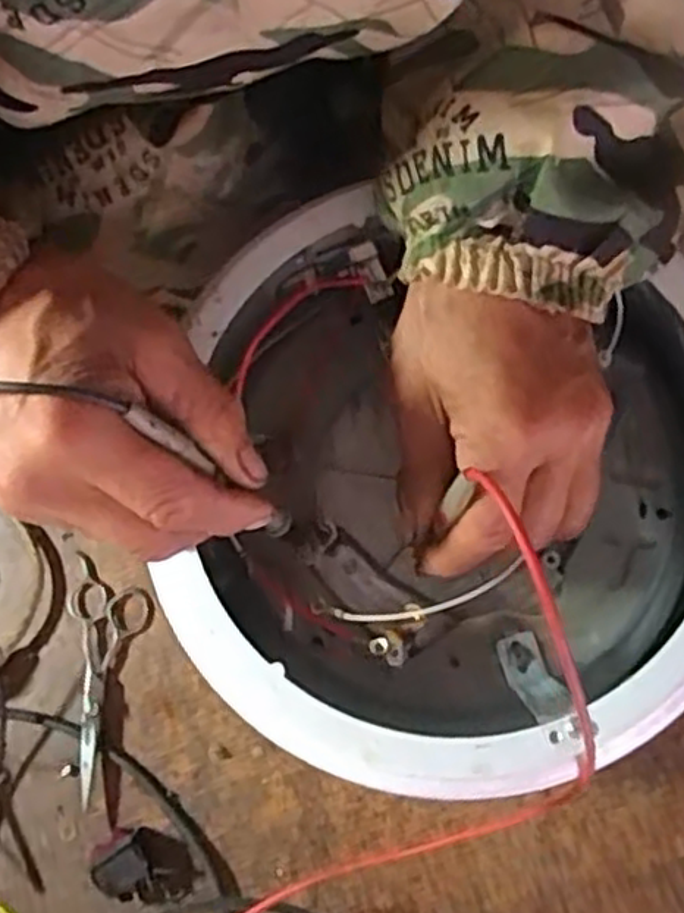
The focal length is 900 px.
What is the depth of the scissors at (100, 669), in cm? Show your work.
Opposite edges: (83, 551), (83, 811)
True span parallel to the image plane ≈ 15.2 cm
Span in the image = 811 - 551 = 260 px
Distance from the camera = focal length × true span / span in the image = 900 × 15.2 / 260 = 52.6 cm
